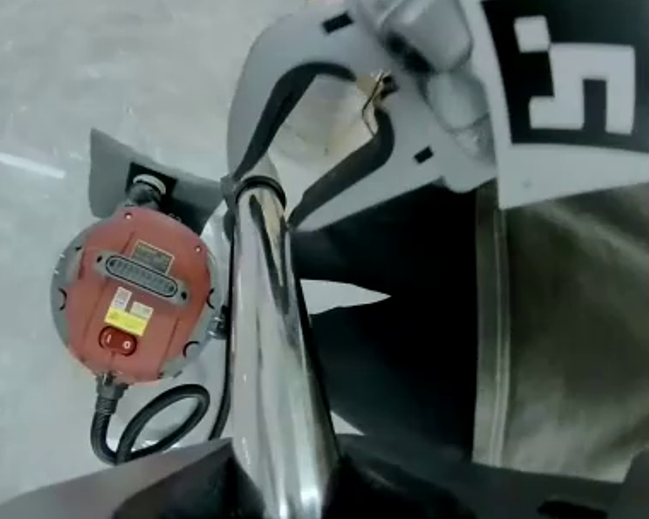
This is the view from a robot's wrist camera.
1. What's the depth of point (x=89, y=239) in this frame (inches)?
around 11.6 in
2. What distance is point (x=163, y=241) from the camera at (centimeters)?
around 34.8 cm
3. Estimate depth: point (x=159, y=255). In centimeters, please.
around 34.2 cm
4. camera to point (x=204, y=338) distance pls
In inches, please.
around 17.3 in
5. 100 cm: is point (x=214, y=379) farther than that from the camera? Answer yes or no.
no
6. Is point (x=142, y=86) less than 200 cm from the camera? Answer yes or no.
yes
